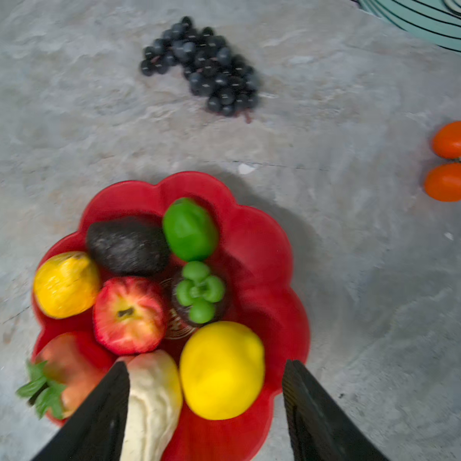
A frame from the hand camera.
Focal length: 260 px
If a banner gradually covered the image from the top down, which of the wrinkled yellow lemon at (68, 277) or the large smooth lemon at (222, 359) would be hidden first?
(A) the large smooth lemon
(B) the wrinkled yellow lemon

B

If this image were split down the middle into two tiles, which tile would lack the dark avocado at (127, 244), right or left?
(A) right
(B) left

A

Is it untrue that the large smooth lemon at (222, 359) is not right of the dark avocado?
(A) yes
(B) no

A

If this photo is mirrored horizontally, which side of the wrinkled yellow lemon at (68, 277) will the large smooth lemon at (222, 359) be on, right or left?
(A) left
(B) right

A

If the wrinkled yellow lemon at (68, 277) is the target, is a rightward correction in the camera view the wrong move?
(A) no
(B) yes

B

